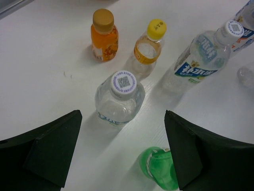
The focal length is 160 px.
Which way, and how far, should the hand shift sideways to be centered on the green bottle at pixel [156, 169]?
49 millimeters to the right

